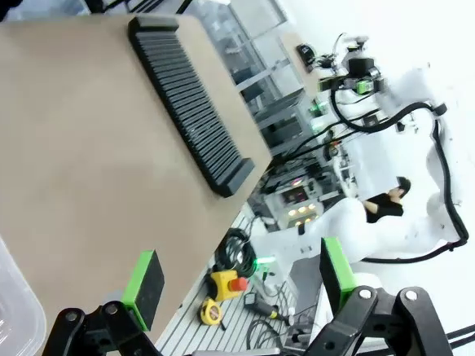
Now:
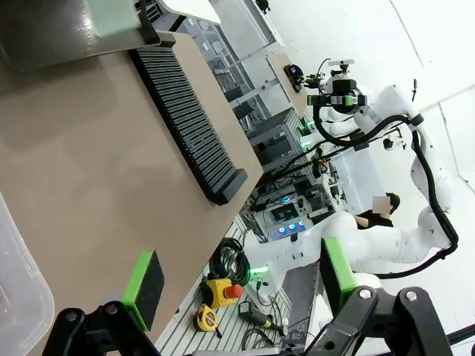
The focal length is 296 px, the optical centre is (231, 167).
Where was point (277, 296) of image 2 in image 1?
[284, 286]
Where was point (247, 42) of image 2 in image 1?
[258, 21]
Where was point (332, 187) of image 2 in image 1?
[342, 171]
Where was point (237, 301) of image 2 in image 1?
[242, 293]
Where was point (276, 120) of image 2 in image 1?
[287, 101]
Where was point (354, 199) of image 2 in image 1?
[365, 183]
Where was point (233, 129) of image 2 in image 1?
[240, 116]
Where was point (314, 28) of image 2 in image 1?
[326, 7]
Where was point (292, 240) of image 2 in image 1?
[300, 233]
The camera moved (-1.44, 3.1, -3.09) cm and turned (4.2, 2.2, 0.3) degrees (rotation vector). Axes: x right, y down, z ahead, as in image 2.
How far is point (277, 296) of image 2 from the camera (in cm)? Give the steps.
In image 1: (284, 286)
Lens distortion: too large to triangulate
Depth: about 108.9 cm
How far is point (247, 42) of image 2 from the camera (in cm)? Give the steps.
In image 1: (258, 21)
Lens distortion: too large to triangulate
Depth: about 367.7 cm
